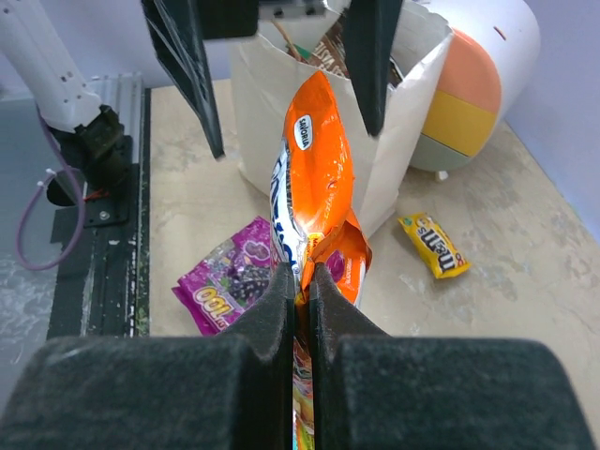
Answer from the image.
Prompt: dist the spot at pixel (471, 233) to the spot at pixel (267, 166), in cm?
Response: ~34.5 cm

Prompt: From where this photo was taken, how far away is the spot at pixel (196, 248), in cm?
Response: ~57.0 cm

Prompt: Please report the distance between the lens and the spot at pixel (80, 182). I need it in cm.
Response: ~61.2 cm

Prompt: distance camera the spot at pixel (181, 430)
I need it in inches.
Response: ~1.2 in

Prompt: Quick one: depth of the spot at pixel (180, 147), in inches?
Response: ~27.1 in

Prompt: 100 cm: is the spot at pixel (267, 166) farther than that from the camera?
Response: no

